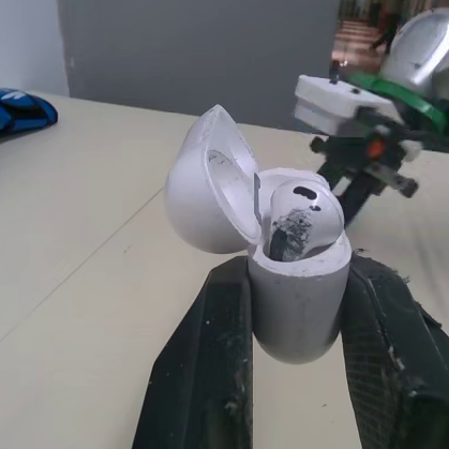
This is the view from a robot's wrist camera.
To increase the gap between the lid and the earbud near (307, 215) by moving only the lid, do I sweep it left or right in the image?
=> Left
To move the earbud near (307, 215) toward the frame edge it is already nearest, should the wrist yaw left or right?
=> Left
